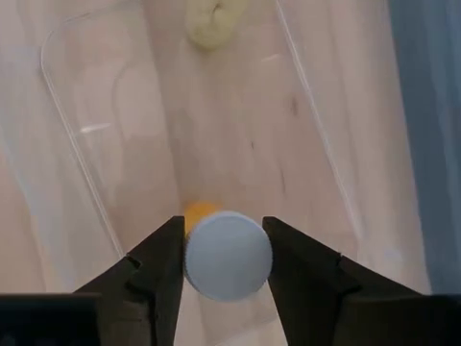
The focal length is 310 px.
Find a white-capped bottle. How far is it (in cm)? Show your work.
Location: (227, 255)
Endpoints: (228, 210), (228, 301)
Size in the image = 301 - 210 = 91 px
True size ~ 2.6 cm
Distance from the camera = focal length * true size / size in the image = 310 * 2.6 / 91 = 8.9 cm
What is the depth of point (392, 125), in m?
0.167
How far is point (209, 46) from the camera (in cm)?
15.3
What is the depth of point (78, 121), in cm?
14.6
